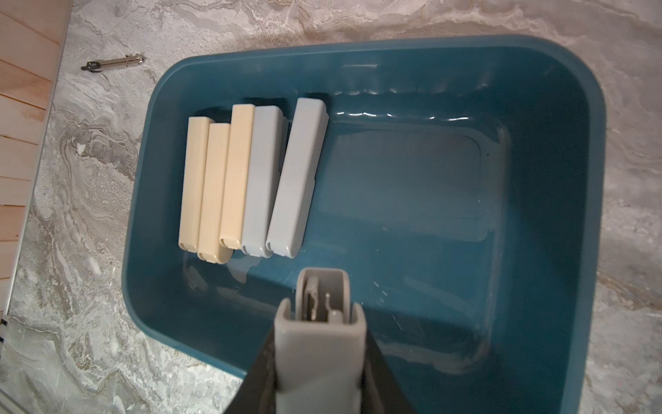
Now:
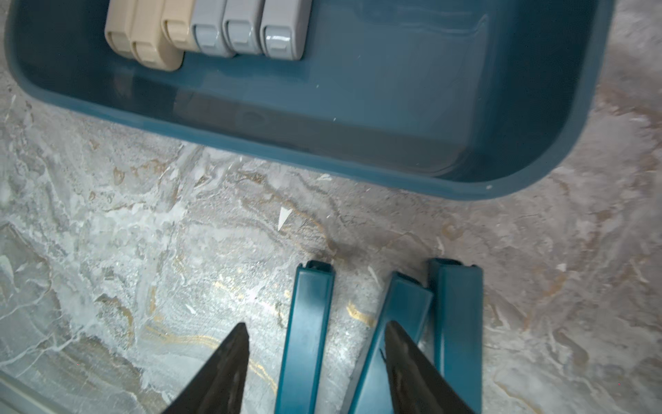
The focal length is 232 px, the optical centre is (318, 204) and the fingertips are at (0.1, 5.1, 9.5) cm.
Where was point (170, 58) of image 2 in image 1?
[225, 256]
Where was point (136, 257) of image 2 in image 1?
[213, 408]
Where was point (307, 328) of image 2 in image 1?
out of view
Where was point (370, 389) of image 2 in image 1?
out of view
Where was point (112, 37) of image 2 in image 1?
[183, 245]
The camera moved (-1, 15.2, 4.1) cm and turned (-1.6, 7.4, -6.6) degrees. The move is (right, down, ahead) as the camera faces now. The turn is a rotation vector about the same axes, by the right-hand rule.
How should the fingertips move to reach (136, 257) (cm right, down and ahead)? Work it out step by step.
Same point in image 1: (213, 408)
Lens distortion: small, but non-square pixels can throw off triangulation
Estimated depth ≈ 21.8 cm
Right of the camera ≈ -17.2 cm
Down from the camera ≈ 4.7 cm
Offset = (right, down, depth) - fingertips = (-17.2, 4.7, 21.8) - (0.1, 5.1, 9.5) = (-17.3, -0.4, 12.3) cm
If I closed now, would that point be between the fingertips? no
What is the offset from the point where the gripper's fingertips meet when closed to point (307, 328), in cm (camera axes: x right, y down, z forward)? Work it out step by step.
Same point in image 1: out of view, so can't triangulate
Estimated depth ≈ 15.6 cm
Right of the camera ≈ -0.7 cm
Down from the camera ≈ 7.8 cm
Offset = (right, down, depth) - fingertips = (-0.7, 7.8, 15.6) - (0.1, 5.1, 9.5) = (-0.8, 2.7, 6.1) cm
If I closed now, would that point be between the fingertips? no
